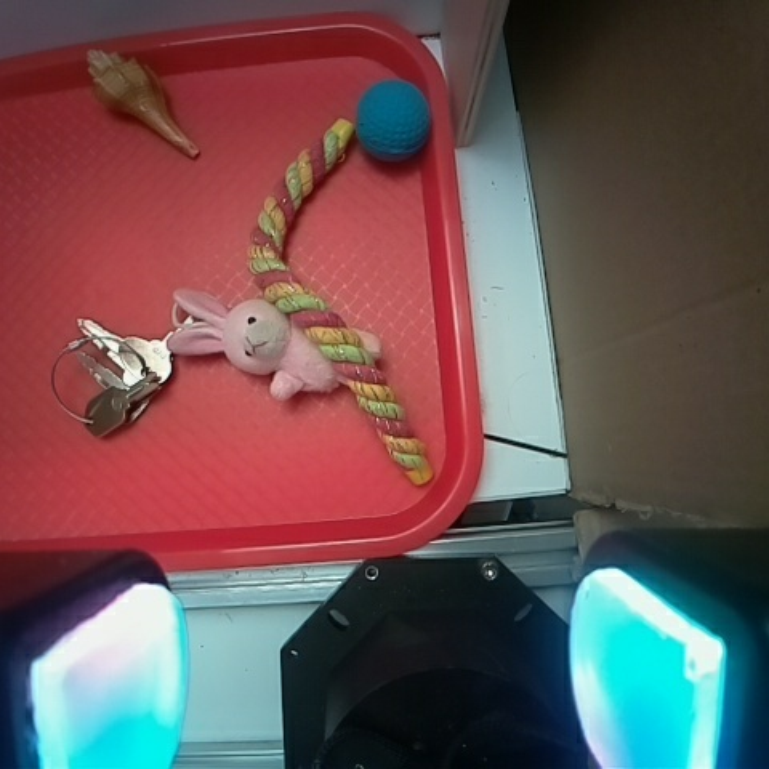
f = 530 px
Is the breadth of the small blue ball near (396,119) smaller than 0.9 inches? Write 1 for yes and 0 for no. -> 0
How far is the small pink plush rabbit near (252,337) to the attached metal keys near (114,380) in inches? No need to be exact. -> approx. 4 inches
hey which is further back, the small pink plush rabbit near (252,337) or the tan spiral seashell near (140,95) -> the tan spiral seashell
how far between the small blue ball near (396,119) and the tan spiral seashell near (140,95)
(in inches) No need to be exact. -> approx. 6 inches
